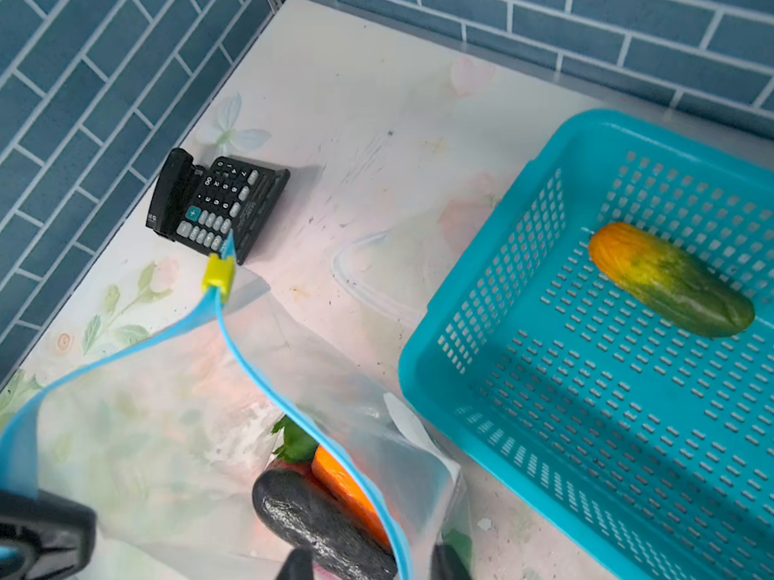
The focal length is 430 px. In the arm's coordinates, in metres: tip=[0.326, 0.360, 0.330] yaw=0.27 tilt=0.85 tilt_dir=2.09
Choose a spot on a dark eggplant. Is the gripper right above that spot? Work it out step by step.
Dark eggplant: at (318, 532)
Spot straight below the gripper: (456, 509)
Error right in the image ≈ -0.093 m
Error up in the image ≈ -0.011 m
Image right, in the arm's axes = (cos(yaw), sin(yaw)) = (cos(0.27), sin(0.27)) = (0.964, 0.267)
Image up, in the arm's axes = (-sin(yaw), cos(yaw)) = (-0.267, 0.964)
Move = error right × image right + error up × image up = -0.093 × (0.964, 0.267) + (-0.011) × (-0.267, 0.964) = (-0.087, -0.035) m
New position = tip + move = (0.326, 0.360) + (-0.087, -0.035) = (0.239, 0.325) m
Distance to move = √((-0.087)² + (-0.035)²) = 0.094 m
Lined up (within 0.02 m)? 0.094 ≥ 0.02, so no
